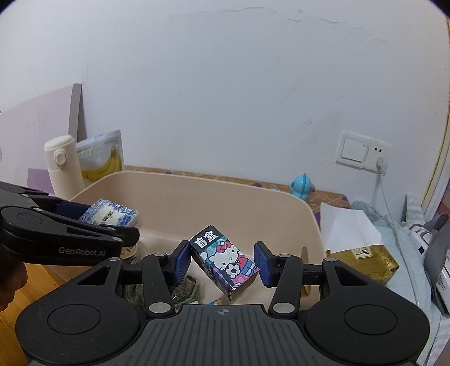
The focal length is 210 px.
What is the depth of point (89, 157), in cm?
36.9
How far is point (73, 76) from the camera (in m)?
0.49
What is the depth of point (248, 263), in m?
0.12
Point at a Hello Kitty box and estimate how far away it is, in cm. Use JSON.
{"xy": [224, 260], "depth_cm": 12.3}
